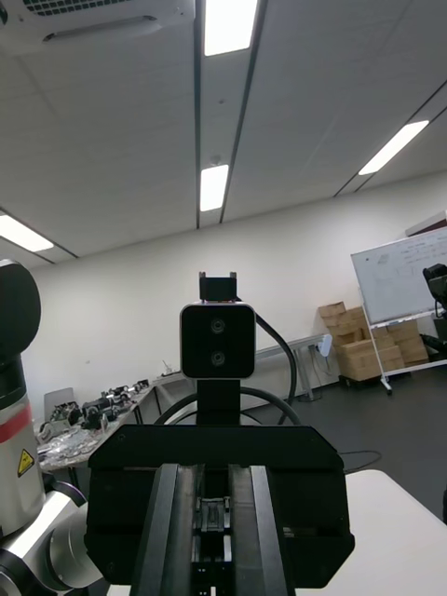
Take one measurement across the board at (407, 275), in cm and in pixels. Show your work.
True span ≈ 86.9 cm
Edges: (398, 241), (418, 313)
Apparent span = sqrt((418 - 398)^2 + (313 - 241)^2) = 75 px
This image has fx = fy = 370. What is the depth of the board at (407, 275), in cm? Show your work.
Depth = focal length * true span / apparent span = 370 * 86.9 / 75 = 428.7 cm
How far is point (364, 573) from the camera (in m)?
0.67
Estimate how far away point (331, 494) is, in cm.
16.3
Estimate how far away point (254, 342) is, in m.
0.20
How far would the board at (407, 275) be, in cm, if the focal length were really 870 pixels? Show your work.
Depth = focal length * true span / apparent span = 870 * 86.9 / 75 = 1008.0 cm
